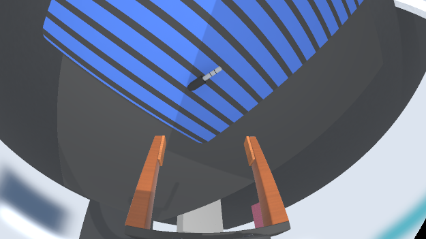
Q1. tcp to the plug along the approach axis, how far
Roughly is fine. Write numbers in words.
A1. four inches

